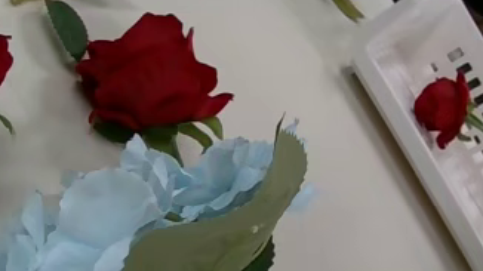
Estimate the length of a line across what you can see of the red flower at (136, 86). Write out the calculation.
True size ~ 6.5 cm
Edges: (93, 109), (195, 57)
Size in pixels = sqrt((195 - 93)**2 + (109 - 57)**2) = 114 px
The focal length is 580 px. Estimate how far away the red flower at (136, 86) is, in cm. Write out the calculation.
Distance from the camera = focal length * true size / size in pixels = 580 * 6.5 / 114 = 33.1 cm
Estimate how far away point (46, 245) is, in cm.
20.0
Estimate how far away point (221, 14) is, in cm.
52.7
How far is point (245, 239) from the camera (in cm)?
19.6
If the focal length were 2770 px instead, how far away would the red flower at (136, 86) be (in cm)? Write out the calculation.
Distance from the camera = focal length * true size / size in pixels = 2770 * 6.5 / 114 = 157.9 cm
